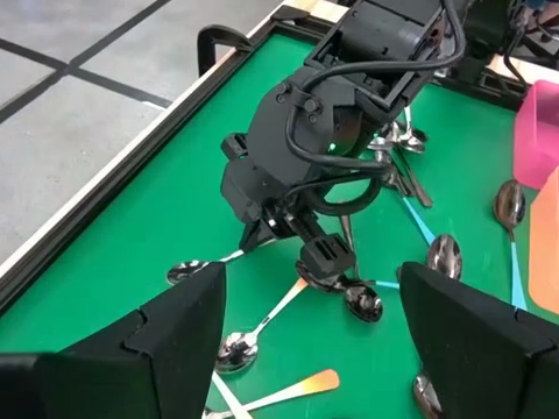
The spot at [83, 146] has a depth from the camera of 1.60 m.
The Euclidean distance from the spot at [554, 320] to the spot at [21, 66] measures 2.32 m.
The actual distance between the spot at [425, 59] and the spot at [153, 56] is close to 2.04 m.
